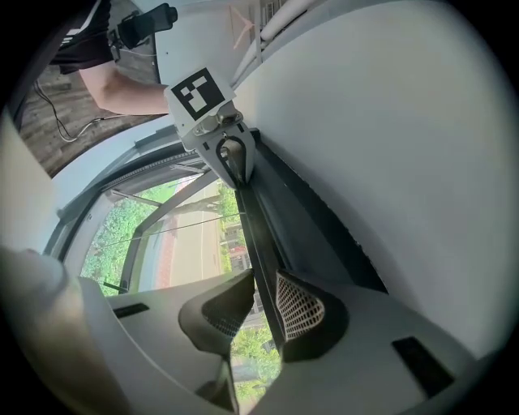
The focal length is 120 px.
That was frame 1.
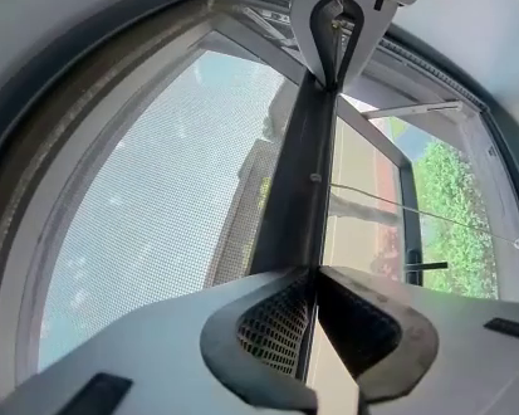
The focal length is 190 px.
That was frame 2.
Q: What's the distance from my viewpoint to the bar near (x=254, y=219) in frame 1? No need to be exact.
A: 0.16 meters.
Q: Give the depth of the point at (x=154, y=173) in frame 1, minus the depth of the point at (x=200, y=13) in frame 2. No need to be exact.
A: 0.19 meters.
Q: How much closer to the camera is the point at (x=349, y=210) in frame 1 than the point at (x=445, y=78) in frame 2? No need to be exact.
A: 0.12 meters.
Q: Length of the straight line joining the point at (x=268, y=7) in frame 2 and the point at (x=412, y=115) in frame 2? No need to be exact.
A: 0.49 meters.
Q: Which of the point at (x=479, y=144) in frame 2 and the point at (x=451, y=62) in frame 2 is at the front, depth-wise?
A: The point at (x=451, y=62) in frame 2.
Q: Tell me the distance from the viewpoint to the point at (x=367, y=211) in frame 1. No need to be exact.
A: 0.10 meters.
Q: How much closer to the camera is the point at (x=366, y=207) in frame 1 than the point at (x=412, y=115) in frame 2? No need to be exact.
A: 0.30 meters.
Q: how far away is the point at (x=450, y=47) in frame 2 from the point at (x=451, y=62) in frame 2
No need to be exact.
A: 0.04 meters.
